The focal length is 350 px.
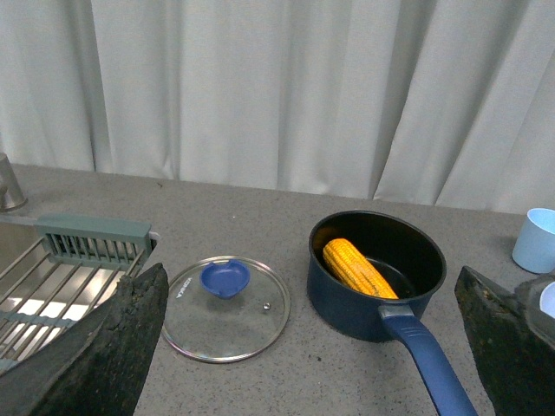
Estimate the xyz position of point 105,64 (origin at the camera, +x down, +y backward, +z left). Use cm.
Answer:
(-25.9, -59.5, 29.8)

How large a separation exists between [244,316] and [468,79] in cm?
53.0

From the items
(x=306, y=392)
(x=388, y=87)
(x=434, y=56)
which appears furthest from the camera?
(x=388, y=87)

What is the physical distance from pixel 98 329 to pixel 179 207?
1.957 ft

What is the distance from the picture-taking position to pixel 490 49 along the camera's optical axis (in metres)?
0.552

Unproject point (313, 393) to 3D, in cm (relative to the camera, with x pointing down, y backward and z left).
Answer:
(19.0, -36.5, -3.9)

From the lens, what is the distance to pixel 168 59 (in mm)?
608

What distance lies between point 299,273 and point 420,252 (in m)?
0.172

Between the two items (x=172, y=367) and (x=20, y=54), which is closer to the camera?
(x=172, y=367)

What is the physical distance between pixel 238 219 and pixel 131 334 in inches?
21.64

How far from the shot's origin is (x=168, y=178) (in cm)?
73.5

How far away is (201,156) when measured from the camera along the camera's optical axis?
0.696m

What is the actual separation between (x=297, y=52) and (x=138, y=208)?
39.6 centimetres

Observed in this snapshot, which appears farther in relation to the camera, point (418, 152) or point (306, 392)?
point (418, 152)

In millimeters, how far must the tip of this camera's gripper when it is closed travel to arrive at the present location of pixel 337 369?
333

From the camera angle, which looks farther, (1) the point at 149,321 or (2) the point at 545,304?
(2) the point at 545,304

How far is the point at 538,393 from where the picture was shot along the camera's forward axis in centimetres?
7.1

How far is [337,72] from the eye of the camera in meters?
0.581

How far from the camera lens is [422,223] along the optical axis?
2.135 feet

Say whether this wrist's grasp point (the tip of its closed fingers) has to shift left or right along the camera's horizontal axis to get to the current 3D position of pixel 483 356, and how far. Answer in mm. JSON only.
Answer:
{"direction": "right", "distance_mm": 42}

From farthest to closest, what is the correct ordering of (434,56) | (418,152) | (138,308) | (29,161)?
(29,161) > (418,152) > (434,56) > (138,308)

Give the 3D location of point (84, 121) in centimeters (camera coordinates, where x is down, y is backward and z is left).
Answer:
(-18.5, -69.2, 38.8)

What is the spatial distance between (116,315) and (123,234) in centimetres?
54.6

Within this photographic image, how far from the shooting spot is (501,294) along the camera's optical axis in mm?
83

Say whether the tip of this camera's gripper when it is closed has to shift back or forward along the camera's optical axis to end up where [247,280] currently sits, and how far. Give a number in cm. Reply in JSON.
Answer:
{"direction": "forward", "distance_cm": 32.4}

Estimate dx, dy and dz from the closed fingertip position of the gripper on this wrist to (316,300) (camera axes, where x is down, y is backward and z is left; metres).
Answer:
(0.093, -0.345, -0.041)

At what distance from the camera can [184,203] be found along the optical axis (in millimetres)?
660
